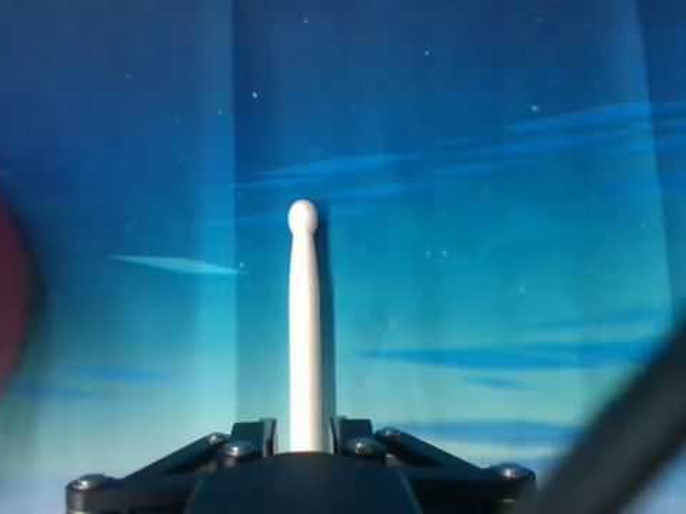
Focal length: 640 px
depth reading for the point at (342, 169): 33.2 centimeters
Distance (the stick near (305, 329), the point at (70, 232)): 12.7 centimeters
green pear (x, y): Not in the image
